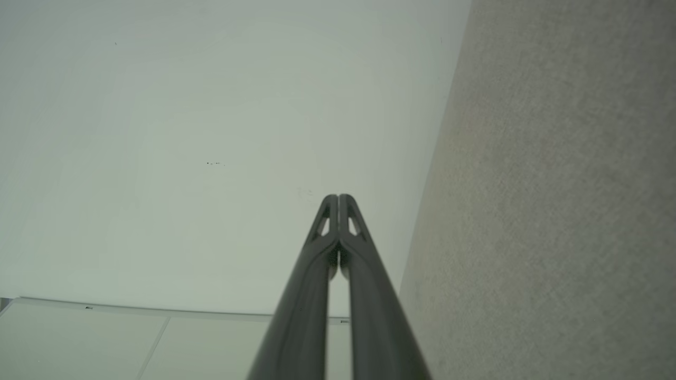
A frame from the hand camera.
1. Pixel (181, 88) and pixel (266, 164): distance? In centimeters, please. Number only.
25.0
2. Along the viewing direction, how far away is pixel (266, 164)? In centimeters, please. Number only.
66.8
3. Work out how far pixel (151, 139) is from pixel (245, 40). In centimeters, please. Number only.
36.2
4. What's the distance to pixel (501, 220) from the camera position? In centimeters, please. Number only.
21.2
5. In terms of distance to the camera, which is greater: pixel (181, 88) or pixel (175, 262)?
pixel (175, 262)
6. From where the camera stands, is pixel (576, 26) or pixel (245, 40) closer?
pixel (576, 26)
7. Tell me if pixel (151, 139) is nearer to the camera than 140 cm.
Yes
